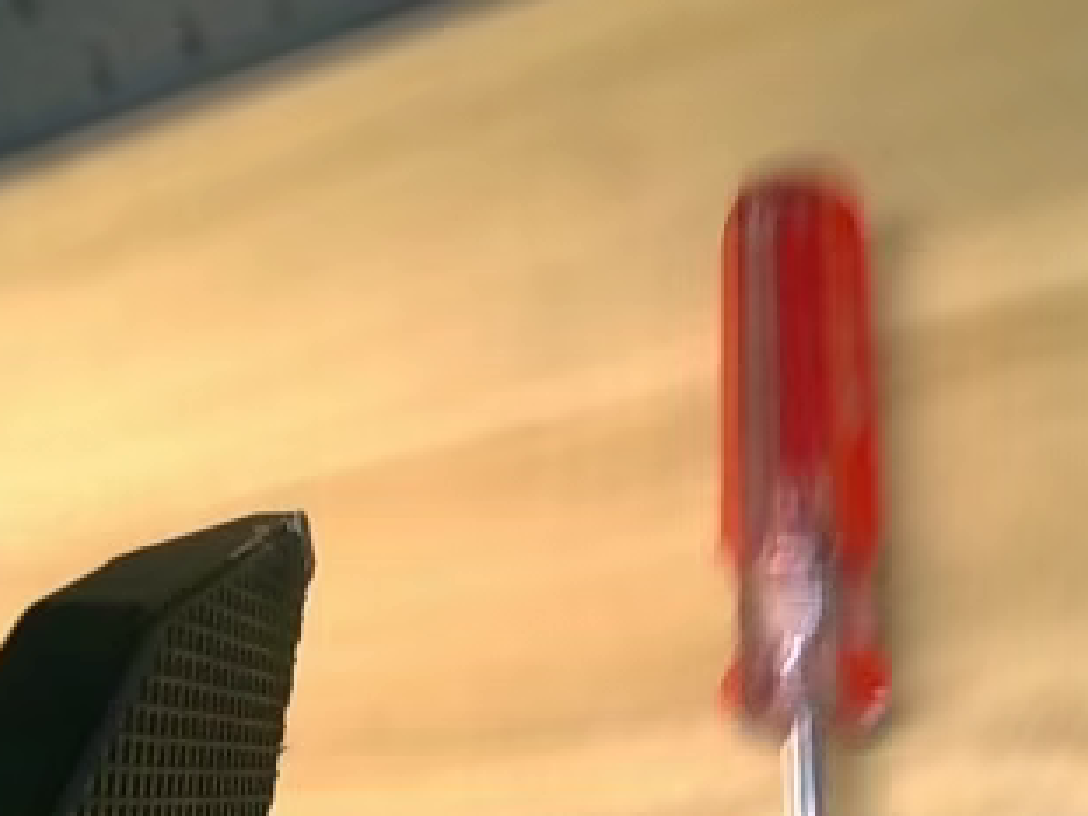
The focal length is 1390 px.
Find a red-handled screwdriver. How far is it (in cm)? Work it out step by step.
Pixel: (802, 681)
Edge pixels: (743, 719), (880, 716)
Size in pixels = sqrt((880 - 743)**2 + (719 - 716)**2) = 137 px
True size ~ 2.0 cm
Distance from the camera = focal length * true size / size in pixels = 1390 * 2.0 / 137 = 20.3 cm
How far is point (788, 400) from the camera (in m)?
0.213
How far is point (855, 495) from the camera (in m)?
0.208
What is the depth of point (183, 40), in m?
0.328
